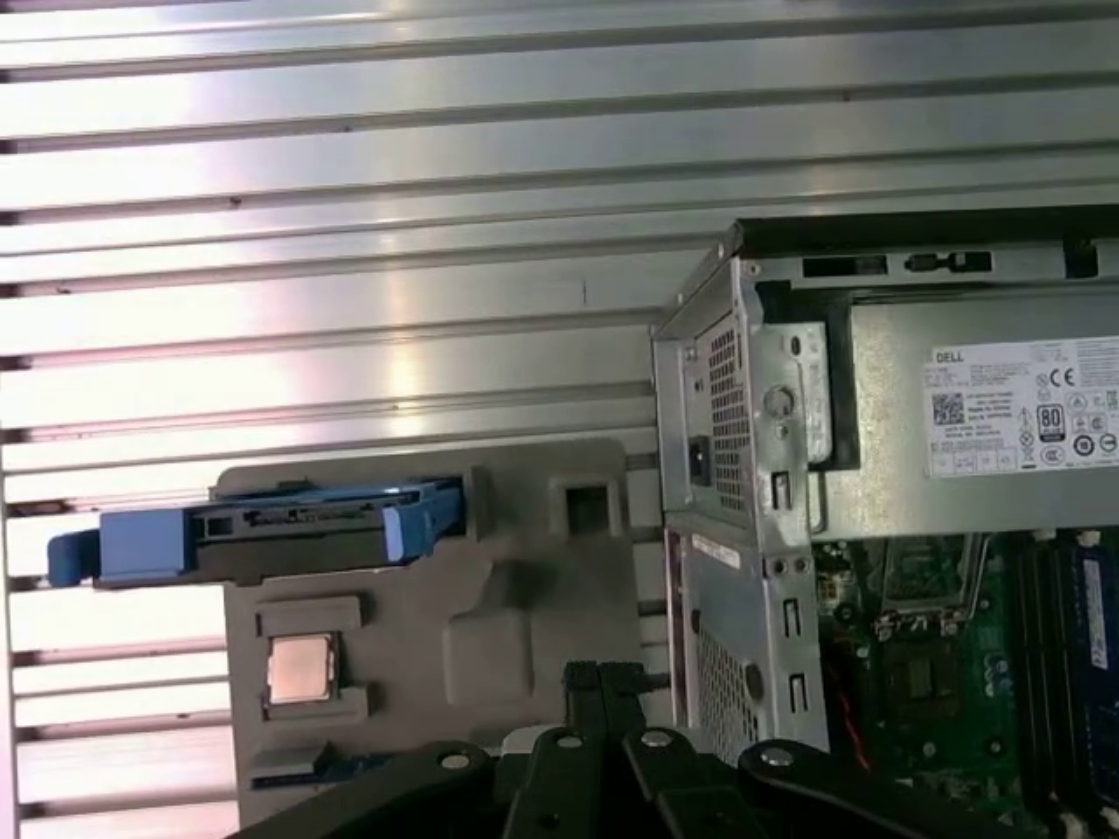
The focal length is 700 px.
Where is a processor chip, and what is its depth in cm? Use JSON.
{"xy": [299, 668], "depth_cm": 35.4}
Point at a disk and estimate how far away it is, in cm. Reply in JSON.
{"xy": [289, 523], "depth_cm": 22.1}
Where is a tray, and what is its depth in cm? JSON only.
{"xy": [523, 595], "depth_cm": 36.8}
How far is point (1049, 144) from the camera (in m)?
0.39
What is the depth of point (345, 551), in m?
0.22
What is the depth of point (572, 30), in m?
0.39
